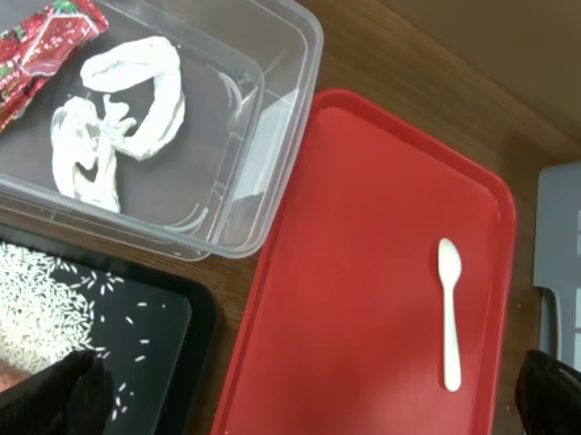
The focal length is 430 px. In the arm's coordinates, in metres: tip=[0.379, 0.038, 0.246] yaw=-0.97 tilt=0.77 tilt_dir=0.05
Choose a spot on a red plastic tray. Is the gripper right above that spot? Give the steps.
Red plastic tray: at (334, 392)
Spot straight below the gripper: (156, 320)
Error right in the picture: about 0.156 m
Error up in the picture: about -0.066 m
Picture right, in the arm's axes = (cos(yaw), sin(yaw)) = (cos(-0.97), sin(-0.97)) = (0.565, -0.825)
Picture up, in the arm's axes = (-sin(yaw), cos(yaw)) = (0.825, 0.565)
Move = error right * picture right + error up * picture up = 0.156 * (0.565, -0.825) + (-0.066) * (0.825, 0.565) = (0.034, -0.166) m
New position = tip + move = (0.379, 0.038) + (0.034, -0.166) = (0.413, -0.128) m
Length of the move = sqrt(0.034^2 + (-0.166)^2) = 0.169 m
Lined up (within 0.02 m)? 0.169 >= 0.02, so no
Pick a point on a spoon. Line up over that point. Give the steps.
Spoon: at (448, 252)
Spot straight below the gripper: (156, 320)
Error right in the picture: about 0.295 m
Error up in the picture: about 0.067 m
Picture right, in the arm's axes = (cos(yaw), sin(yaw)) = (cos(-0.97), sin(-0.97)) = (0.565, -0.825)
Picture up, in the arm's axes = (-sin(yaw), cos(yaw)) = (0.825, 0.565)
Move = error right * picture right + error up * picture up = 0.295 * (0.565, -0.825) + 0.067 * (0.825, 0.565) = (0.222, -0.206) m
New position = tip + move = (0.379, 0.038) + (0.222, -0.206) = (0.601, -0.168) m
Length of the move = sqrt(0.222^2 + (-0.206)^2) = 0.303 m
Lined up before the move (within 0.02 m)? 0.303 >= 0.02, so no
